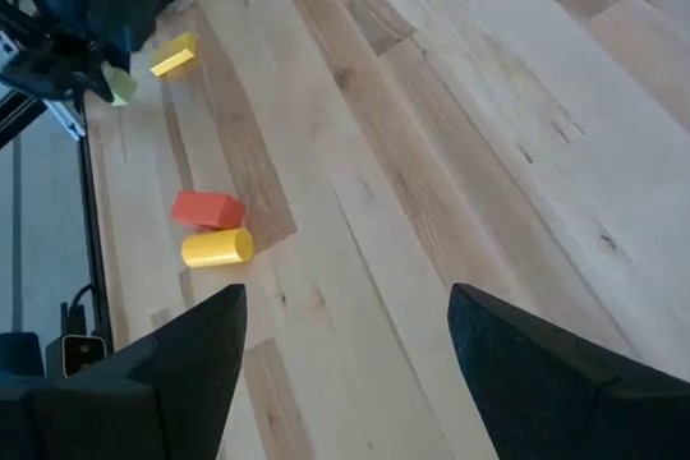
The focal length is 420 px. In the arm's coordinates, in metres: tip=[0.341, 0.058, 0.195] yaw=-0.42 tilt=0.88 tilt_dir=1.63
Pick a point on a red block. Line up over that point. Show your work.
Red block: pixel (210, 211)
Where the gripper would land: (475, 364)
Gap right in the image ≈ -0.202 m
Gap up in the image ≈ 0.138 m
Image right, in the arm's axes = (cos(yaw), sin(yaw)) = (cos(-0.42), sin(-0.42)) = (0.913, -0.408)
Image up, in the arm's axes = (-sin(yaw), cos(yaw)) = (0.408, 0.913)
Move = gap right × image right + gap up × image up = -0.202 × (0.913, -0.408) + 0.138 × (0.408, 0.913) = (-0.128, 0.208) m
Goal = tip + move = (0.341, 0.058) + (-0.128, 0.208) = (0.213, 0.266) m
Distance to move = √((-0.128)² + 0.208²) = 0.244 m
Lined up already (within 0.02 m)? 0.244 ≥ 0.02, so no
